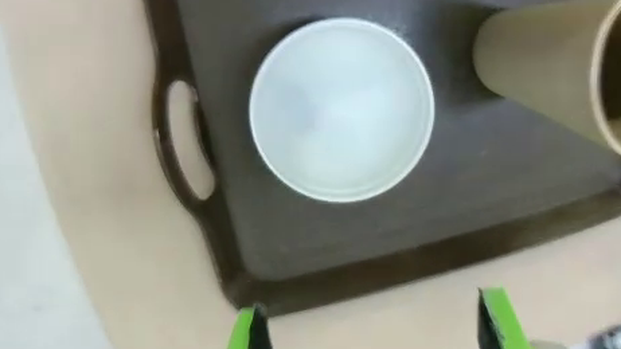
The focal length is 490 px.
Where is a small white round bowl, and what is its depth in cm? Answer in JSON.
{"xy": [342, 91], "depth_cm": 34.8}
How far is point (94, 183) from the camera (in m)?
0.332
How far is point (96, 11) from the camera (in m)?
0.305
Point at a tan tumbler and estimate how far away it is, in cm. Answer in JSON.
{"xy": [551, 67], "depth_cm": 25.4}
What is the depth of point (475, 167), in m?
0.410
